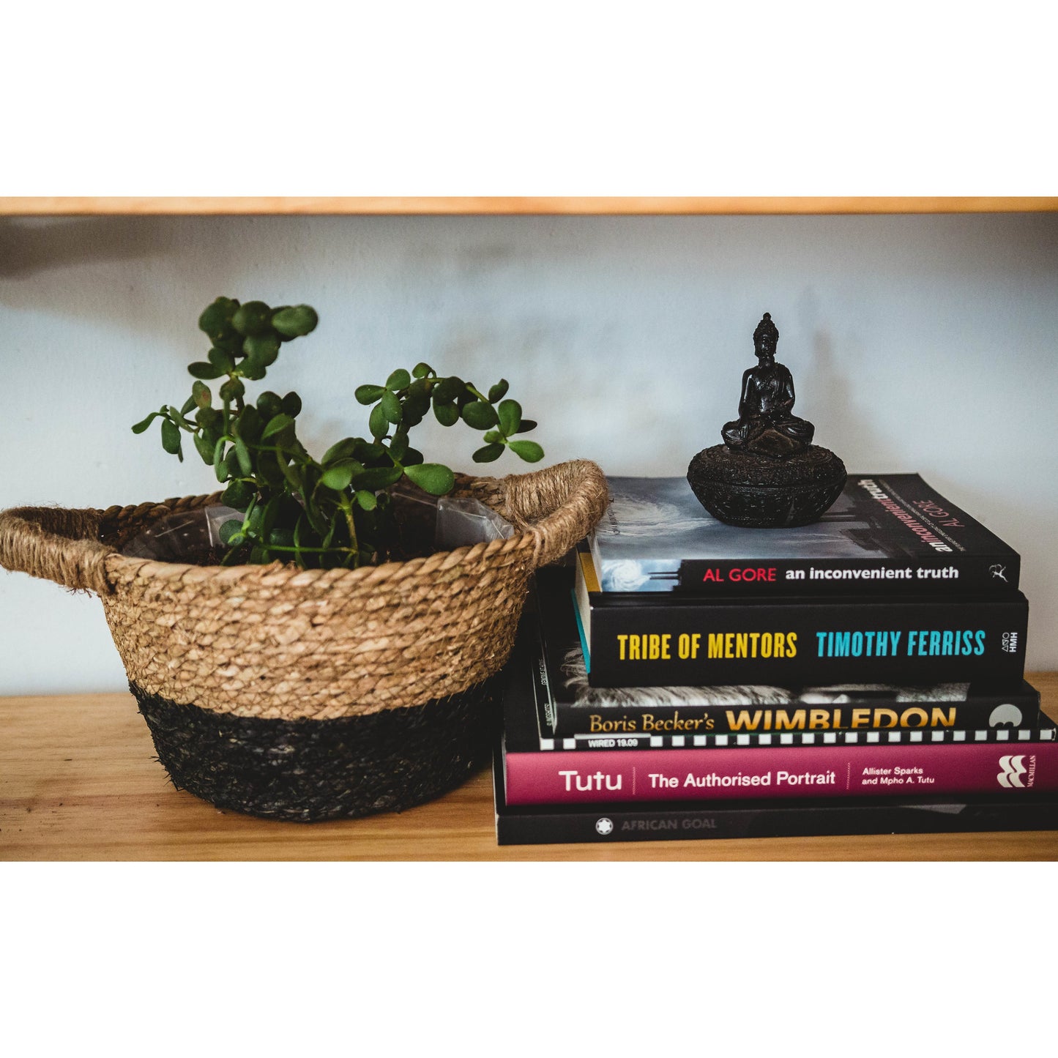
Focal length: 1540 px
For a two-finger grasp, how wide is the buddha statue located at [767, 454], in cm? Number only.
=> 8.2
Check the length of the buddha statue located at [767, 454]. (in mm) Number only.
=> 122
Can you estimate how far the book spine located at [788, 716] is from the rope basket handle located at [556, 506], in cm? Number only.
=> 18.7
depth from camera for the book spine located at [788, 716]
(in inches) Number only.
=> 32.5
